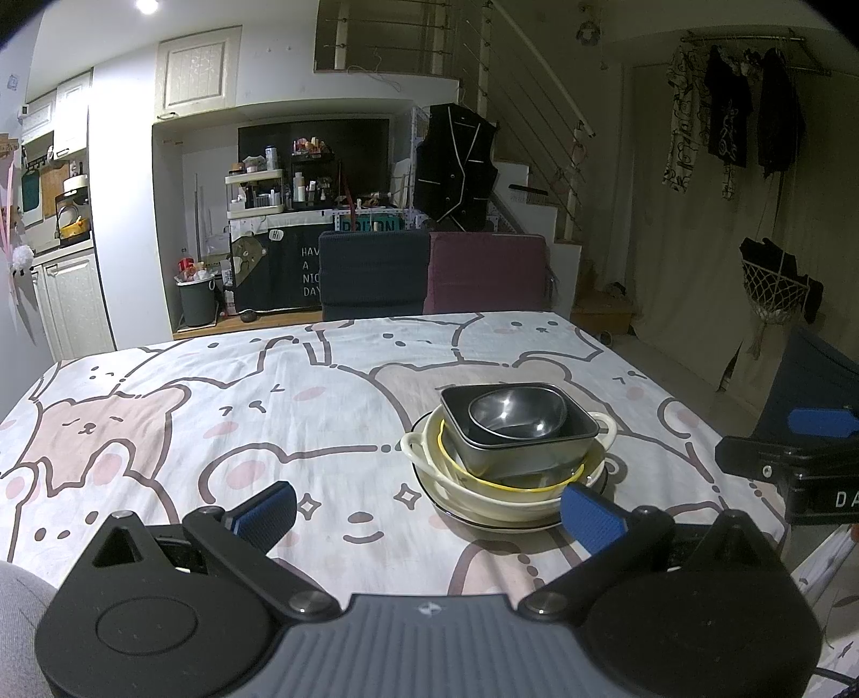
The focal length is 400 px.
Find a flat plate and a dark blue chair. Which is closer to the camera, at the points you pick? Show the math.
Flat plate: pixel (483, 522), depth ~ 34.1 cm
Dark blue chair: pixel (373, 274), depth ~ 137.0 cm
Comparison: 34.1 < 137.0
Answer: flat plate
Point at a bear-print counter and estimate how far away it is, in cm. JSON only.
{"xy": [215, 408], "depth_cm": 52.4}
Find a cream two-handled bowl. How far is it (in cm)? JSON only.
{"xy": [430, 462], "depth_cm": 36.3}
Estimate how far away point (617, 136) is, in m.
2.480
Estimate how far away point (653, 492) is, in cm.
40.8
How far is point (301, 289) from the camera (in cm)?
224.5
